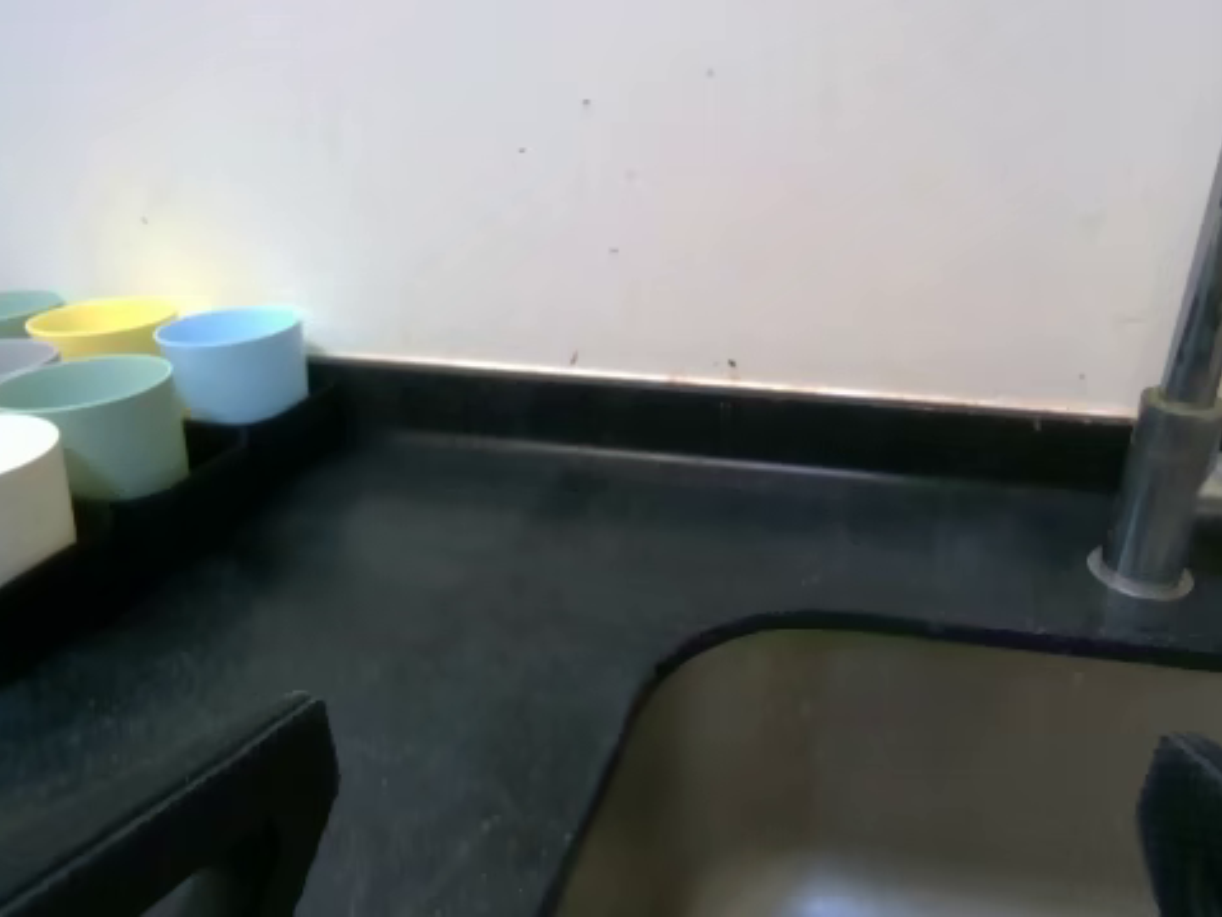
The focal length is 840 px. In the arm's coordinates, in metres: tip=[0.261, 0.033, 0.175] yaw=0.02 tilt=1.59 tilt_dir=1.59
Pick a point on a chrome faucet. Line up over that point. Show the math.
Chrome faucet: pixel (1213, 304)
Going straight down, the gripper lands: below the picture
Error right in the picture ≈ 0.194 m
Error up in the picture ≈ 0.269 m
Picture right, in the arm's axes = (cos(yaw), sin(yaw)) = (cos(0.02), sin(0.02)) = (1.000, 0.020)
Picture up, in the arm's axes = (-sin(yaw), cos(yaw)) = (-0.020, 1.000)
Move = error right × picture right + error up × picture up = 0.194 × (1.000, 0.020) + 0.269 × (-0.020, 1.000) = (0.189, 0.273) m
Goal = tip + move = (0.261, 0.033) + (0.189, 0.273) = (0.450, 0.306) m
Distance to move = √(0.189² + 0.273²) = 0.332 m
Lined up before moving (within 0.02 m)? 0.332 ≥ 0.02, so no
